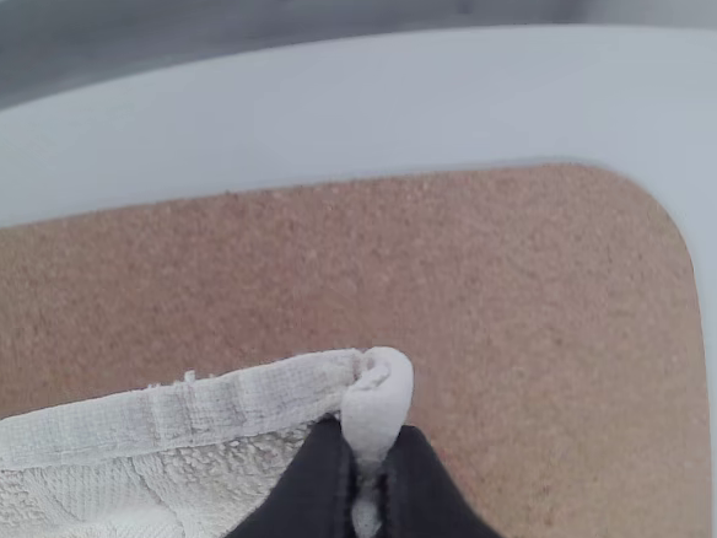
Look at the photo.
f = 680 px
In this picture, how far from the camera is the point at (415, 77)? Report lengths in mm.
Answer: 221
How far is the point at (106, 195) from where the picture was taken? Report lengths in mm.
Answer: 219
Give me the range from the camera to the point at (646, 428). Report lengths in mm.
Answer: 188
what depth is the point at (571, 27) at
Report lengths in mm.
Answer: 222
